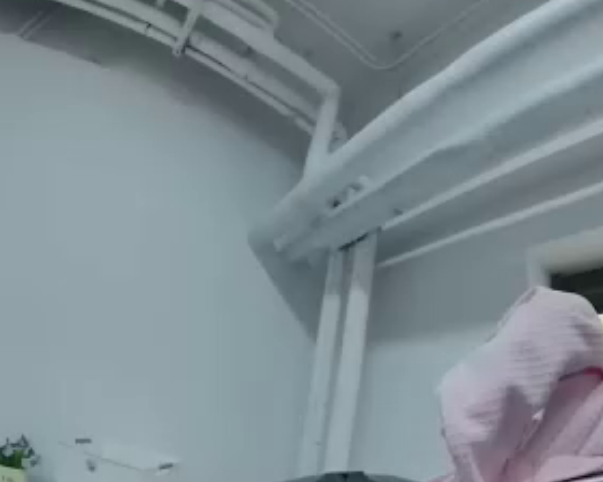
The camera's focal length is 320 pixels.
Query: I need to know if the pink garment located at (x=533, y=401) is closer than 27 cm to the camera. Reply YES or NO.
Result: YES
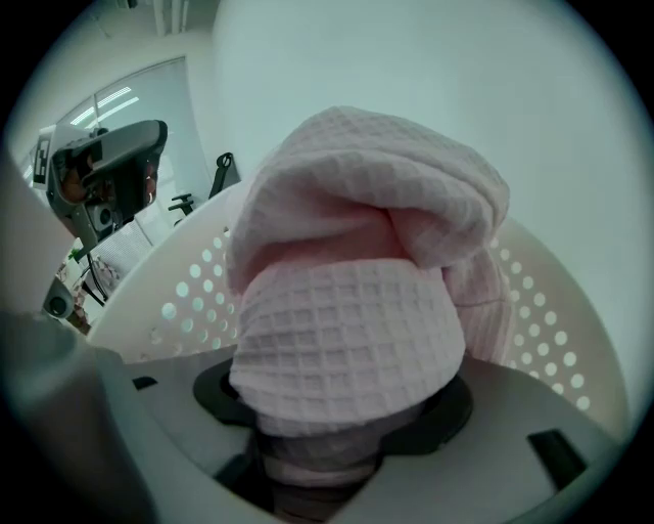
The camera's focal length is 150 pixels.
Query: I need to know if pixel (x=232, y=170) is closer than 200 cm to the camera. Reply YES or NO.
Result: YES
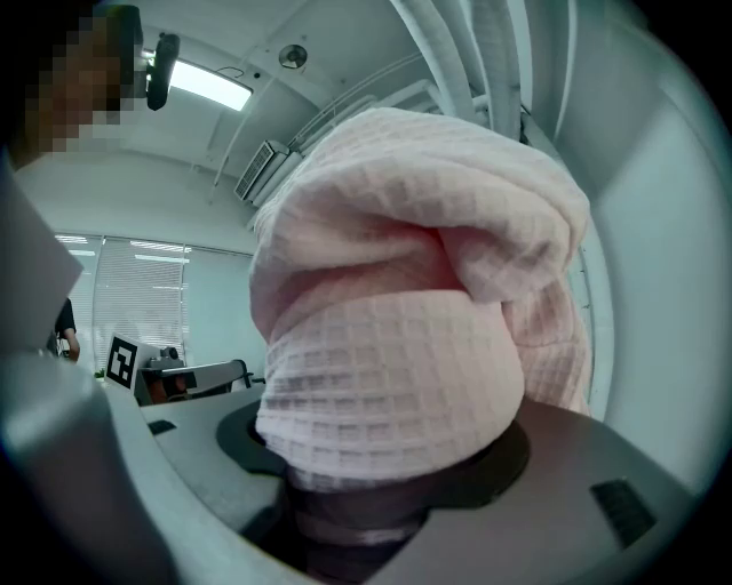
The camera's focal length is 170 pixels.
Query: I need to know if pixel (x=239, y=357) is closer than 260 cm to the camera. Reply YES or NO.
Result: YES
